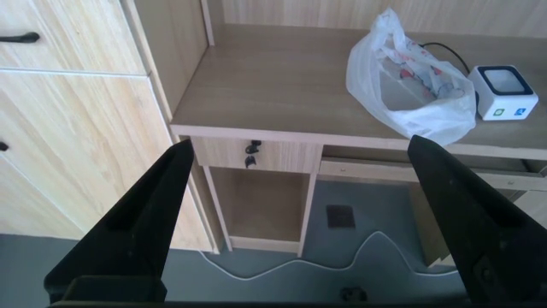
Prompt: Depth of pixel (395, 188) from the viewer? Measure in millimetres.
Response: Depth: 1097 mm.

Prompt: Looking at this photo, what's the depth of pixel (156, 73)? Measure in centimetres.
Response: Estimated at 44.7 cm.

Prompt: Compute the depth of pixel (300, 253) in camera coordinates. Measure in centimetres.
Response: 90.8 cm from the camera.

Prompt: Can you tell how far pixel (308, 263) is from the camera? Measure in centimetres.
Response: 92.5 cm, roughly.

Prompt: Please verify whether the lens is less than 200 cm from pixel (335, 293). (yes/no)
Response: yes

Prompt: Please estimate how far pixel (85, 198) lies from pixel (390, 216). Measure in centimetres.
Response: It's about 96.1 cm.

